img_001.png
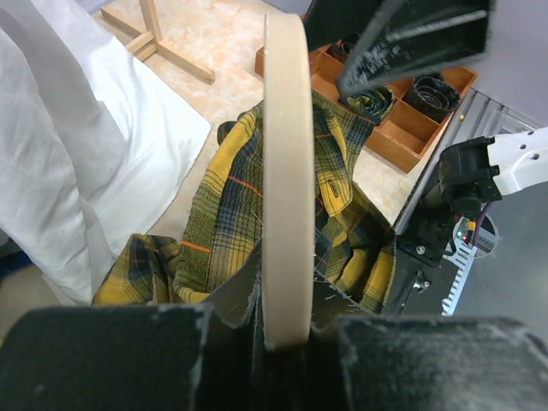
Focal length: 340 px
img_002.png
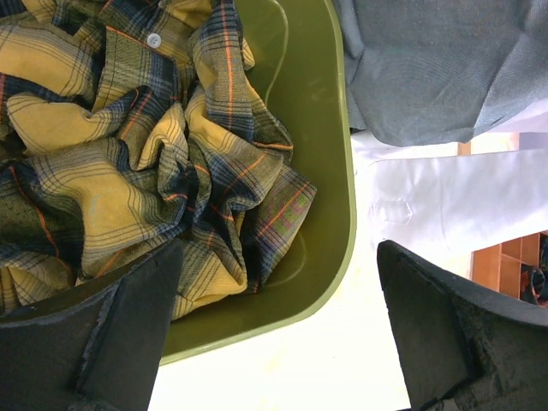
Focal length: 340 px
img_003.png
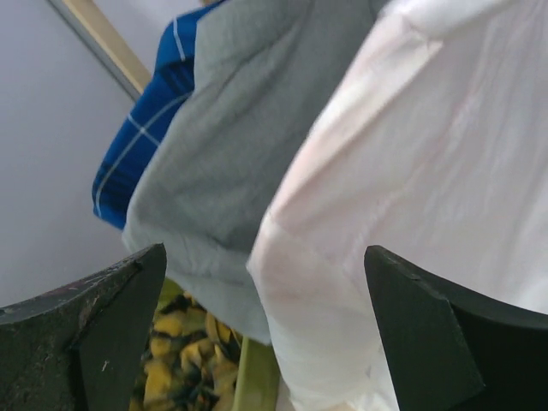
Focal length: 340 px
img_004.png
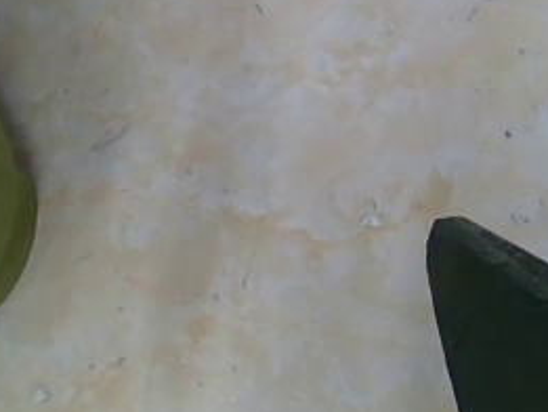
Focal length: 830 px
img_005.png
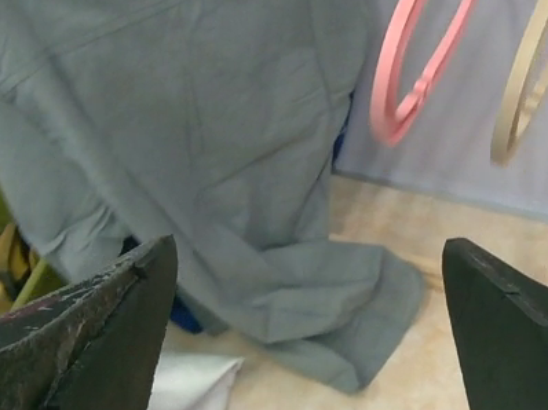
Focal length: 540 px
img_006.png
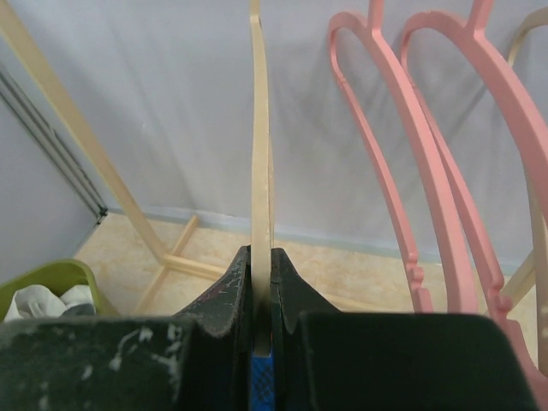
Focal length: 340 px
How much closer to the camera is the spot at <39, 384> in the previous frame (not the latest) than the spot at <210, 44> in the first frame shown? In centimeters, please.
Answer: 59.0 centimeters.
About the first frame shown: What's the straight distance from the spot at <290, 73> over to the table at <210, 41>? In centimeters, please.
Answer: 69.2 centimeters.
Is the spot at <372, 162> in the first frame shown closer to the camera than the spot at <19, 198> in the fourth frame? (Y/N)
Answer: N.
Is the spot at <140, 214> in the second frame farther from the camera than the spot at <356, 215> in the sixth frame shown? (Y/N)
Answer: N.
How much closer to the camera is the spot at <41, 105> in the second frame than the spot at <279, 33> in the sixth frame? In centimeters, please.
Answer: 27.6 centimeters.
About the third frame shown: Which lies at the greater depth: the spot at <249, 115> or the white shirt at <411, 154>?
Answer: The spot at <249, 115>.
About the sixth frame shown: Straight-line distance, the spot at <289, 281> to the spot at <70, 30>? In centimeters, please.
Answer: 64.0 centimeters.
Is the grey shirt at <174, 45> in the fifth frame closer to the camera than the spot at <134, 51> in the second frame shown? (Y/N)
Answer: N.
